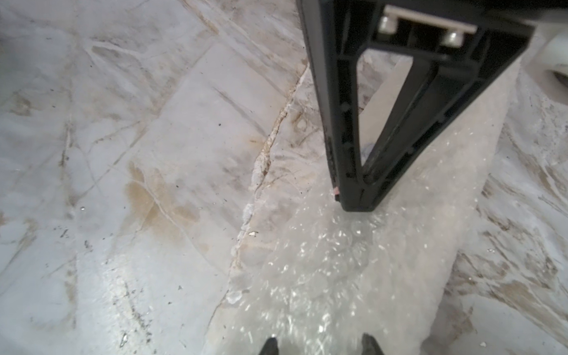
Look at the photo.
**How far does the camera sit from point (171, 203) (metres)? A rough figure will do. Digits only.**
0.19

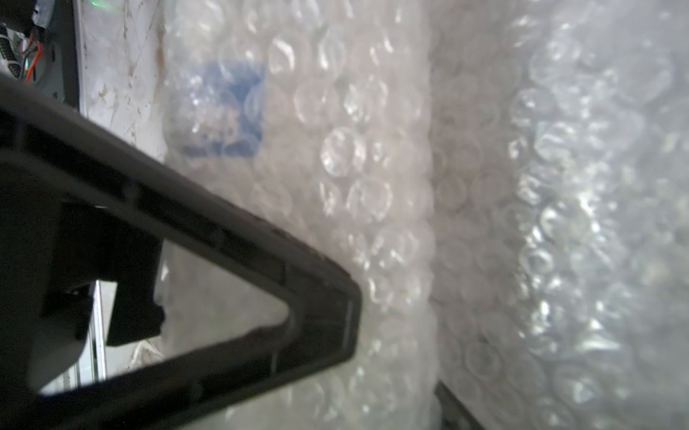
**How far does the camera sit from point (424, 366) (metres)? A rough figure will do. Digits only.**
0.07

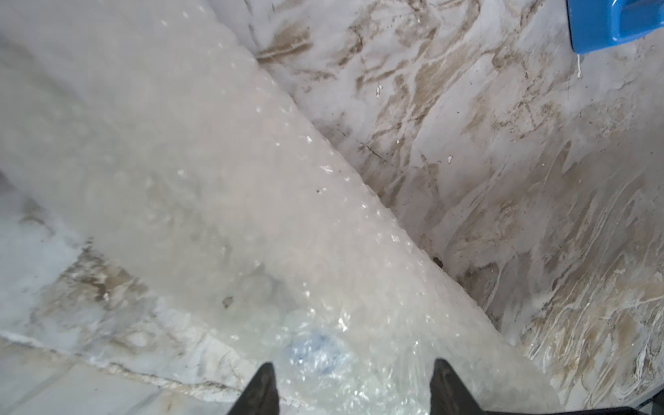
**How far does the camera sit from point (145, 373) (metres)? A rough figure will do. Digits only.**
0.17

